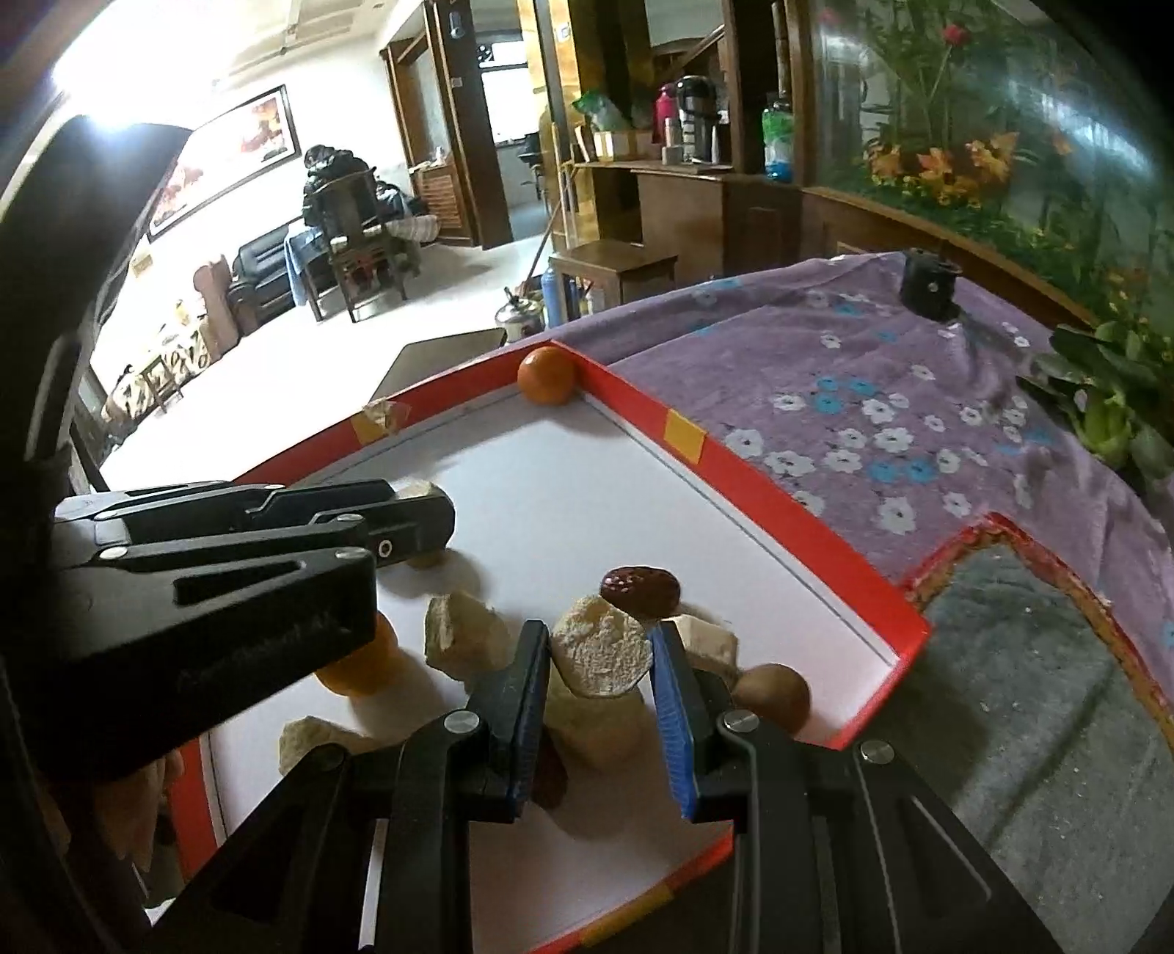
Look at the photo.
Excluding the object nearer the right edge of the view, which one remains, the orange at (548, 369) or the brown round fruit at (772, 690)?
The orange
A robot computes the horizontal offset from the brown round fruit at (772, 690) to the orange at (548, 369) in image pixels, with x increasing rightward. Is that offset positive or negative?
Negative
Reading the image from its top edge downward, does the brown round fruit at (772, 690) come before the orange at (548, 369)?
No
